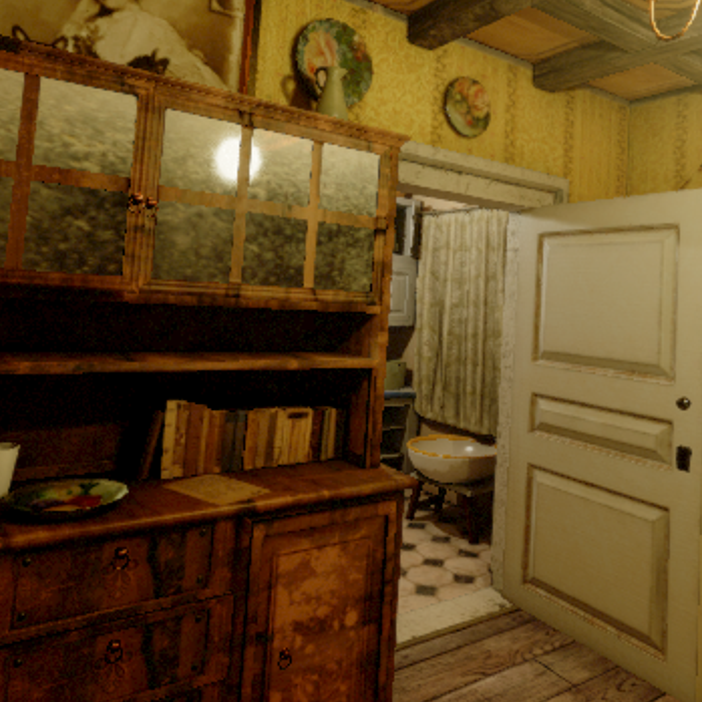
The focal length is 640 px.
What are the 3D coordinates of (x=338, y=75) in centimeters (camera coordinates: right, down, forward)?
(-4, -109, 241)

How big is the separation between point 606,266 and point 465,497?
6.83 ft

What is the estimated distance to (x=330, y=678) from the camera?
7.51 ft

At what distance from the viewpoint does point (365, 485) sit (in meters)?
2.25

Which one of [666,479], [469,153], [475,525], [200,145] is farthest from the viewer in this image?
[475,525]

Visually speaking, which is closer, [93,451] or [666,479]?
[93,451]

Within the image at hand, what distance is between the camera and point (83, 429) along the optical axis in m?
2.29

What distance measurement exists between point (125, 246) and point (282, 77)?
1147 millimetres

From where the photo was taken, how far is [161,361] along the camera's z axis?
6.73 feet

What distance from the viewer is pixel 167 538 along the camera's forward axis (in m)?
1.98

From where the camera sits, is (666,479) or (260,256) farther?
(666,479)

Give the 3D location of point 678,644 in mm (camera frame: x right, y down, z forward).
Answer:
(1355, 1180, 2686)

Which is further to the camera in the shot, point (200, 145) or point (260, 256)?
point (260, 256)

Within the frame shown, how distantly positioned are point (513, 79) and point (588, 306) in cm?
129

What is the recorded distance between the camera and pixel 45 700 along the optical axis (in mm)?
1857

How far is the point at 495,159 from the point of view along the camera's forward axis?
320 cm

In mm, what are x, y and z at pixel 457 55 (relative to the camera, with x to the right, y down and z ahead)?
(537, -1491, 3009)

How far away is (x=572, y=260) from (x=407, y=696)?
2037mm

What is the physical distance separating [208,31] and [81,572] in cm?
187

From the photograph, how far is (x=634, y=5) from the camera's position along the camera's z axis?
2.49 metres

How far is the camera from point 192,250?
2.04m

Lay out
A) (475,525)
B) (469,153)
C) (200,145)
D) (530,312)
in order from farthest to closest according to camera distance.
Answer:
(475,525)
(530,312)
(469,153)
(200,145)

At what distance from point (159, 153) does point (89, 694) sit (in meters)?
1.46
